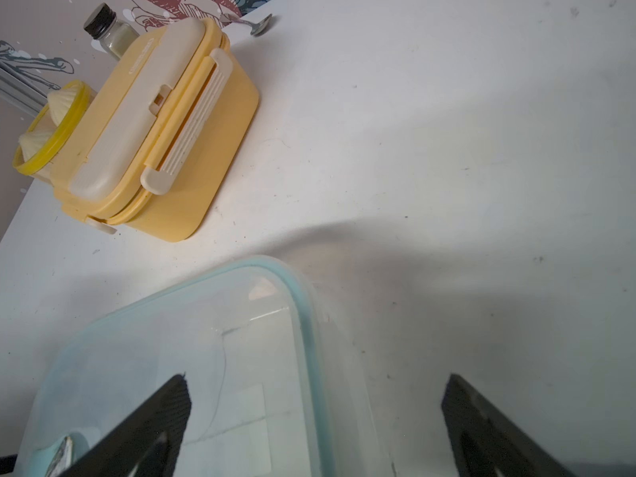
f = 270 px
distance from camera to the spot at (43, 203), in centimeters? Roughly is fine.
47 centimeters, roughly.
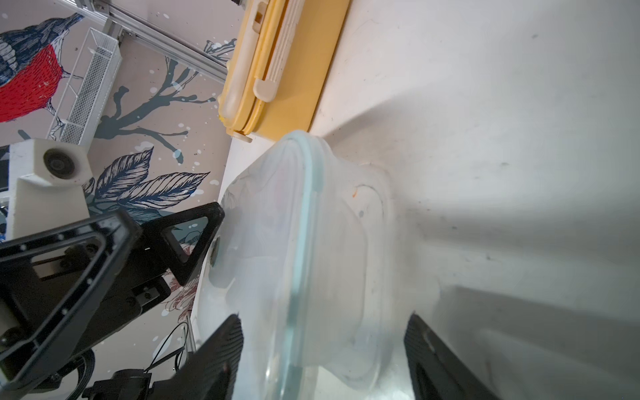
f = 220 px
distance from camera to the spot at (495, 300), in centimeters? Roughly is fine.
9 centimeters, roughly.
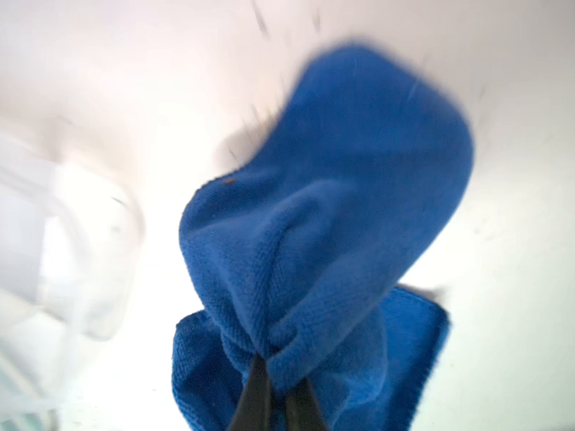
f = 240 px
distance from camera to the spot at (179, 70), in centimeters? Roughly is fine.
15 centimeters, roughly.
